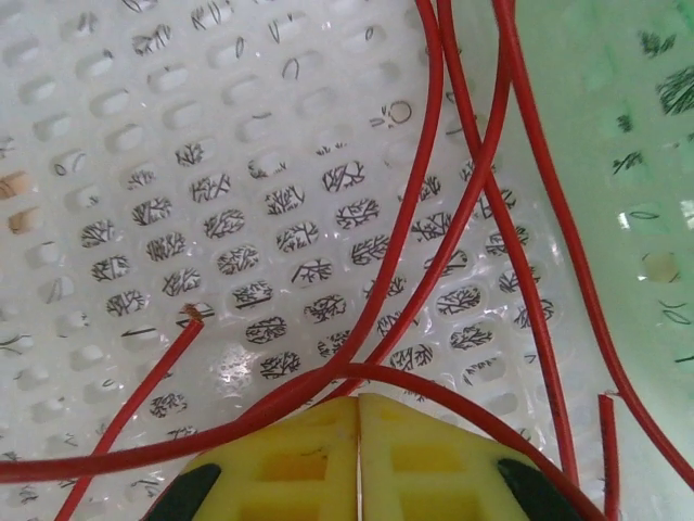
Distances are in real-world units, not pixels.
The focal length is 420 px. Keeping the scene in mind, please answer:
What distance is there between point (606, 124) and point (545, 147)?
13 mm

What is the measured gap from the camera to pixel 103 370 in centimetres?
10.9

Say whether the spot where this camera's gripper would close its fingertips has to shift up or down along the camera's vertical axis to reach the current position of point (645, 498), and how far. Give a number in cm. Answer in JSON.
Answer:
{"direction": "down", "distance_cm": 2.4}

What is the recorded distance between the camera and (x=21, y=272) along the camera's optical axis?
0.352 ft

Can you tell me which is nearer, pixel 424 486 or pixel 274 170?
pixel 424 486

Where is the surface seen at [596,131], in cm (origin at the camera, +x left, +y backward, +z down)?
(-5.1, -8.7, -2.7)

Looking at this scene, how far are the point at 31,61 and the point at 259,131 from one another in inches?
2.32

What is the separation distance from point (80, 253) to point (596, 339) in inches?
5.09

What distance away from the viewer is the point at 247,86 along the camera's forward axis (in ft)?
0.330

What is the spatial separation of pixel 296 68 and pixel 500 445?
9.0 cm

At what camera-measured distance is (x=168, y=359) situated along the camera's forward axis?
0.351ft

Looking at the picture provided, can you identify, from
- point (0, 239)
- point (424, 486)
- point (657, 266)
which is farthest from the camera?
point (0, 239)

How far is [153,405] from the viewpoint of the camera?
0.109 m

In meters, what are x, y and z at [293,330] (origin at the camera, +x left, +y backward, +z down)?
(0.014, -0.105, 0.017)

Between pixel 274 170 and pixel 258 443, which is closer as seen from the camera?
pixel 258 443

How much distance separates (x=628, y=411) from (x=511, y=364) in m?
0.030

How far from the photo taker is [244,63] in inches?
3.94

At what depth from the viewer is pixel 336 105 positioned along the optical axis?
0.100 metres

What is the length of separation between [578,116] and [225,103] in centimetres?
8.0

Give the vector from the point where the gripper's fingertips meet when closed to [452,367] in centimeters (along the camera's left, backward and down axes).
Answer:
(-2.3, -1.0, -0.8)

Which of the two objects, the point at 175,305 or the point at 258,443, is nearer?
the point at 258,443

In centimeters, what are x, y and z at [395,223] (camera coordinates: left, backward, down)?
(-1.1, -10.1, -0.9)

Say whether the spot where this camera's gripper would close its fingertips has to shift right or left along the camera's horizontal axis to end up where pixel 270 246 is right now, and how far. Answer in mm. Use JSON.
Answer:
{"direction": "left", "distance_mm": 21}

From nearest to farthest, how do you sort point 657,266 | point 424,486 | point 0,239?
point 424,486
point 657,266
point 0,239

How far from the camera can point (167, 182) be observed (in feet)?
0.340

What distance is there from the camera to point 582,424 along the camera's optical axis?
0.103 metres

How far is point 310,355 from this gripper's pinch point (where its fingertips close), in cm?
2.0
